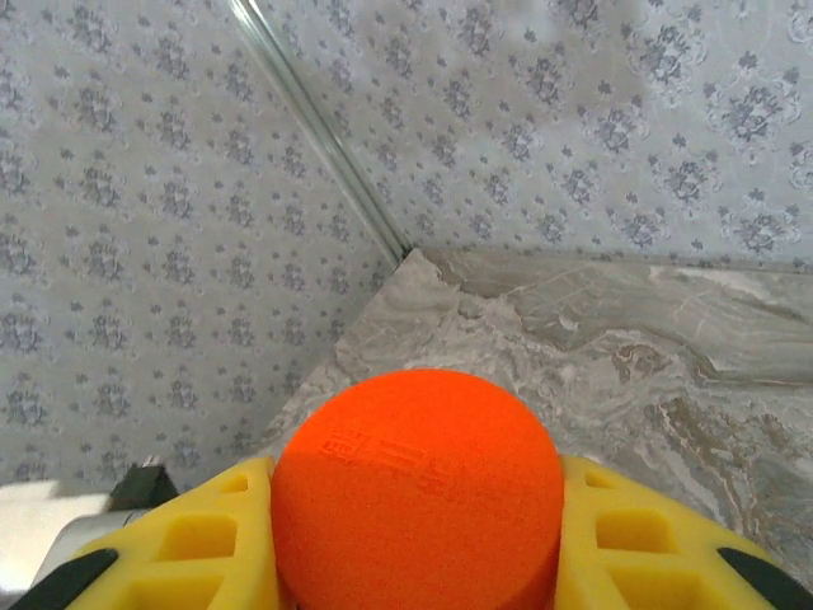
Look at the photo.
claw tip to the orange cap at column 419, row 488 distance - 15 millimeters
